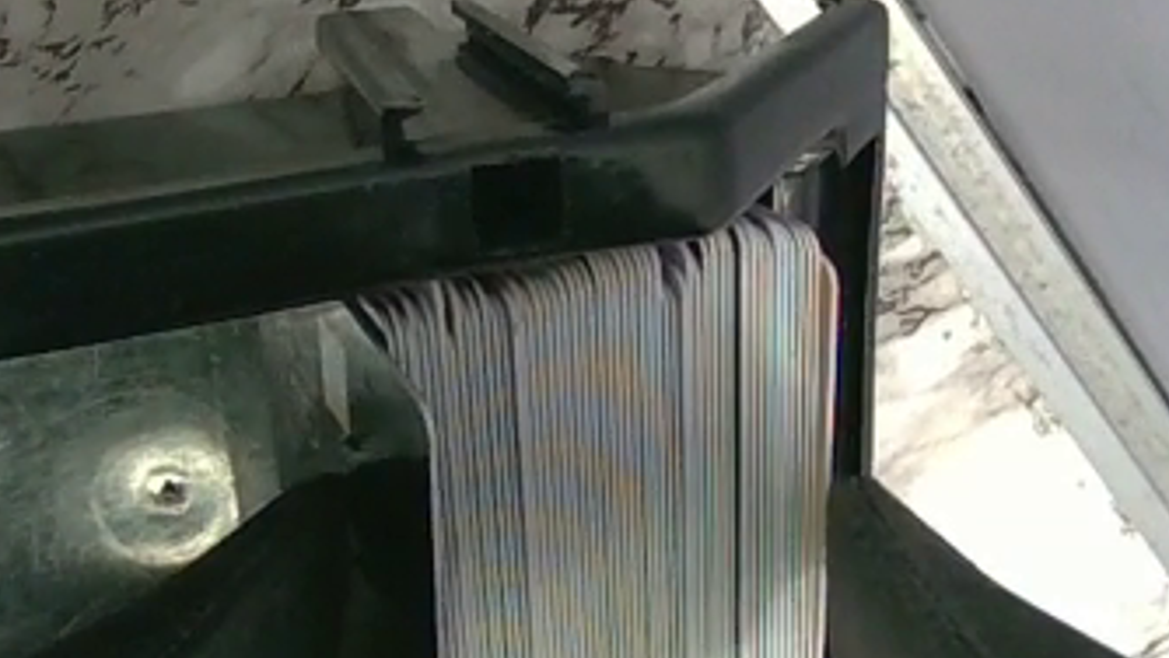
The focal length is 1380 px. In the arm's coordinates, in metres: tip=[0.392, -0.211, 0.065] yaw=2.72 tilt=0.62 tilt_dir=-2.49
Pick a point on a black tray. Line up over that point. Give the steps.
Black tray: at (572, 169)
Where the gripper would land: (597, 511)
Error right in the image ≈ -0.008 m
Error up in the image ≈ 0.044 m
Image right, in the arm's axes = (cos(yaw), sin(yaw)) = (cos(2.72), sin(2.72)) = (-0.912, 0.409)
Image up, in the arm's axes = (-sin(yaw), cos(yaw)) = (-0.409, -0.912)
Move = error right × image right + error up × image up = -0.008 × (-0.912, 0.409) + 0.044 × (-0.409, -0.912) = (-0.011, -0.043) m
New position = tip + move = (0.392, -0.211) + (-0.011, -0.043) = (0.381, -0.254) m
Length of the move = √((-0.011)² + (-0.043)²) = 0.044 m
Lined up before the move (within 0.02 m)? 0.044 ≥ 0.02, so no
